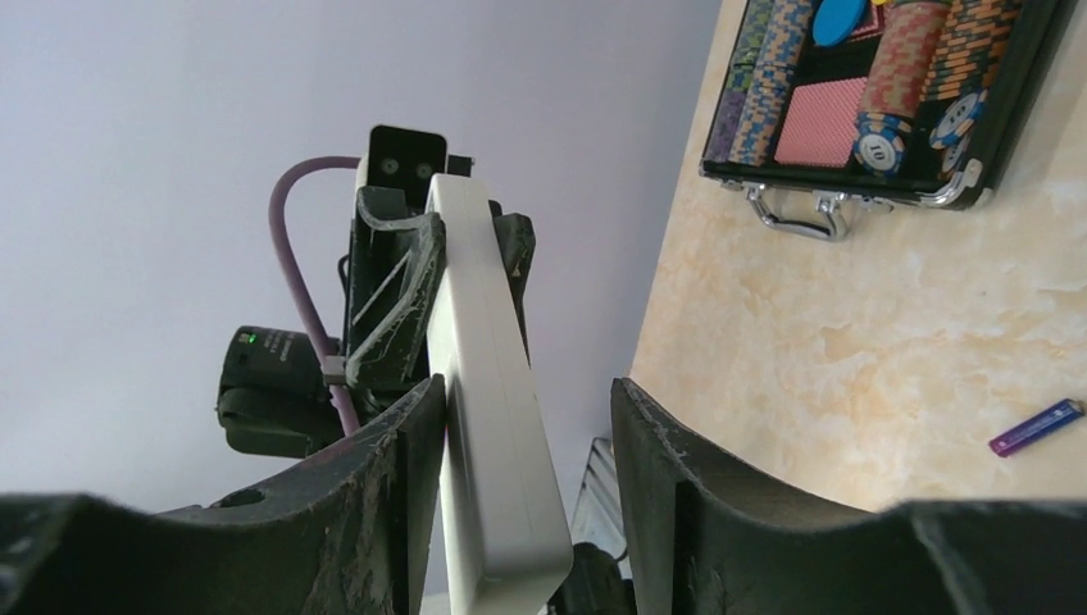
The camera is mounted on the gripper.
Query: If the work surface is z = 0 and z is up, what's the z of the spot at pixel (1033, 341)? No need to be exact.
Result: Its height is 0 centimetres.
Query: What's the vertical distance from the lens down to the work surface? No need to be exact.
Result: It's 33 centimetres up.
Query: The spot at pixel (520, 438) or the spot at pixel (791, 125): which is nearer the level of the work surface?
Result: It's the spot at pixel (791, 125).
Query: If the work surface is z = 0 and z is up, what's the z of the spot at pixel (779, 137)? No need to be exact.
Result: Its height is 2 centimetres.
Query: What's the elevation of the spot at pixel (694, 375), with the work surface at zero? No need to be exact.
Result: It's 0 centimetres up.
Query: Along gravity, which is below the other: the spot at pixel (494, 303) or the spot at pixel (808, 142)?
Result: The spot at pixel (808, 142) is lower.
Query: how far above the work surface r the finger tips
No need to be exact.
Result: I'd estimate 29 centimetres.
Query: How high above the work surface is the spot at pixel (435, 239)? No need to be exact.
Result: It's 32 centimetres up.
